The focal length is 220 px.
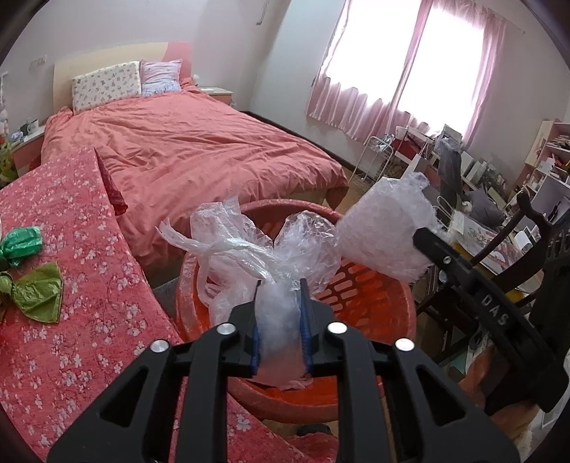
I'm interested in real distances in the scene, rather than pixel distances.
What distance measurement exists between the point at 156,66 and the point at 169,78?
0.709ft

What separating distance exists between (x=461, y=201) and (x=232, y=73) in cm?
283.8

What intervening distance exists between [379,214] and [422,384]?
0.14 metres

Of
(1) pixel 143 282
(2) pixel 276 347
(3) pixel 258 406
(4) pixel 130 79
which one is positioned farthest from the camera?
(4) pixel 130 79

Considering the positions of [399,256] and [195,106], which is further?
[195,106]

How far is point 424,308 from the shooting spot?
802mm

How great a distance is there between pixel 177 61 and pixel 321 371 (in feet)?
8.45

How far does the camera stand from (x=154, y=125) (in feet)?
3.29

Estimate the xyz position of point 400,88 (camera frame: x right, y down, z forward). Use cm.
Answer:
(109.8, -135.6, 156.5)

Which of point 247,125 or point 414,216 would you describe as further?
point 247,125

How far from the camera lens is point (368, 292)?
31.4cm

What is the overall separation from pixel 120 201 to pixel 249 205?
0.37 metres

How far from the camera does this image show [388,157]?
5.500 feet

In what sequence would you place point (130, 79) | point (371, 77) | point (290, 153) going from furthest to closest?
point (371, 77)
point (130, 79)
point (290, 153)

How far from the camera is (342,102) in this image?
2055mm

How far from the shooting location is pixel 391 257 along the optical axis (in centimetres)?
16.8

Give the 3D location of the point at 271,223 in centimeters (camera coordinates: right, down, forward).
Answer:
(-1.9, -1.1, 32.2)

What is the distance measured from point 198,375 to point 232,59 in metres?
3.08

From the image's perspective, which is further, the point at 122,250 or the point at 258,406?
the point at 122,250

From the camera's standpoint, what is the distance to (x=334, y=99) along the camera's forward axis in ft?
6.83

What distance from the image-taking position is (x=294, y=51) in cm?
208.7

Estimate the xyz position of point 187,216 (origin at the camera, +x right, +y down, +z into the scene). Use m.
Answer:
(-0.273, -0.042, 0.579)

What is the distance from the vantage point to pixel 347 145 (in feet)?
7.45
